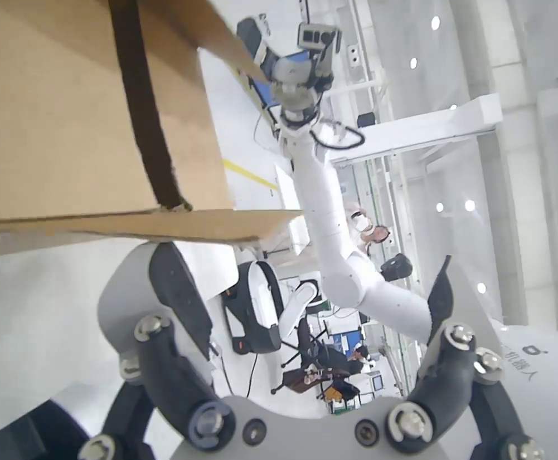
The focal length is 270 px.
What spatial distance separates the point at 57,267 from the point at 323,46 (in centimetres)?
46.8

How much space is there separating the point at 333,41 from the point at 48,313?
51.3 centimetres

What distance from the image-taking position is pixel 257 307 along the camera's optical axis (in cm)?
190.7

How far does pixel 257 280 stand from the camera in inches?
78.87

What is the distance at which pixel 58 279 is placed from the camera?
304mm

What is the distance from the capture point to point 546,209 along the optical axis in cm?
414.4

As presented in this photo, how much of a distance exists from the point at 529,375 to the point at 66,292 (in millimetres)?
499

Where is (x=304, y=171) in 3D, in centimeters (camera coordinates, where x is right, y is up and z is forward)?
(5.2, 11.7, 53.5)

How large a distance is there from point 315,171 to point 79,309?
425mm

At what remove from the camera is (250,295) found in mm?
1858

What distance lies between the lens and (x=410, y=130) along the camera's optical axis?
639.1 cm

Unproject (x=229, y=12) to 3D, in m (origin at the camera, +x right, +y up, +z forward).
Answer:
(-0.540, 2.341, 2.961)

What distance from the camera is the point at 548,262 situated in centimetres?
403.0

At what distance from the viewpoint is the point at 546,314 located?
398.1 centimetres

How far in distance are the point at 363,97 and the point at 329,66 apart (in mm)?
8057

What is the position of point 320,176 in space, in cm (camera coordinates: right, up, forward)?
(8.3, 10.7, 53.4)

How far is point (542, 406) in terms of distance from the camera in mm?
190
